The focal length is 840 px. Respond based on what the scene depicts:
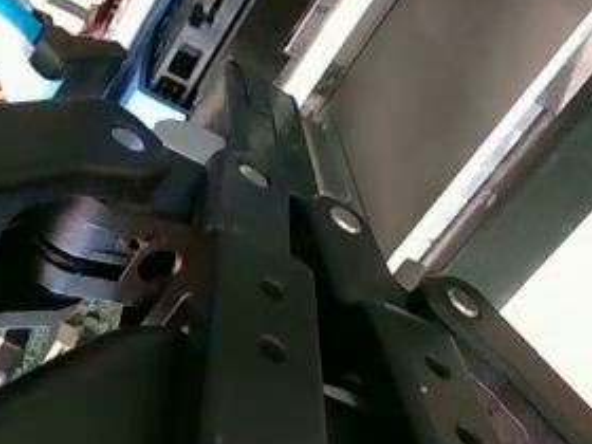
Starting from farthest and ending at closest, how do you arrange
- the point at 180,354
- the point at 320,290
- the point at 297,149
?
the point at 297,149 > the point at 320,290 > the point at 180,354

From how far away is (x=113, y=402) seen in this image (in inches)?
3.02

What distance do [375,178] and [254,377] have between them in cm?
20.3

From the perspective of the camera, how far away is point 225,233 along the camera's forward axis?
100 millimetres

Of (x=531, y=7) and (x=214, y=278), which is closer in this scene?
(x=214, y=278)

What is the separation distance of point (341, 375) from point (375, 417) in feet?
0.036

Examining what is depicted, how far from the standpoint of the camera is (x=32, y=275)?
0.350ft

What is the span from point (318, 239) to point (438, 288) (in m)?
0.019

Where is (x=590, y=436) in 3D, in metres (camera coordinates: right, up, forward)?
(0.035, -0.026, 0.108)

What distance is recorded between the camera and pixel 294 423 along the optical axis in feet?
0.252

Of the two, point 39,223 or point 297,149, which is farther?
point 297,149

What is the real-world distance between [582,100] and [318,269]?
85 millimetres

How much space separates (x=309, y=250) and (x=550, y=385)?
0.036 metres

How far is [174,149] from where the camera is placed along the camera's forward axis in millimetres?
123

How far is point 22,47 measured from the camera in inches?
4.77

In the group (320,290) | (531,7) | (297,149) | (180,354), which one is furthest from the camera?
(531,7)

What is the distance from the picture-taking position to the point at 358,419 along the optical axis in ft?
0.306

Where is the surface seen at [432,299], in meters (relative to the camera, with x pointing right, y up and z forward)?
(0.018, -0.011, 0.120)

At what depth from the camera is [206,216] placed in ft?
0.349

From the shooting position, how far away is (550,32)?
0.214 meters

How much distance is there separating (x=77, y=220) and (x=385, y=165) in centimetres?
17.9

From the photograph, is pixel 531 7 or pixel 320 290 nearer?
pixel 320 290

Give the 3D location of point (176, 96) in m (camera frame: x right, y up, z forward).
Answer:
(-0.027, 0.028, 0.185)
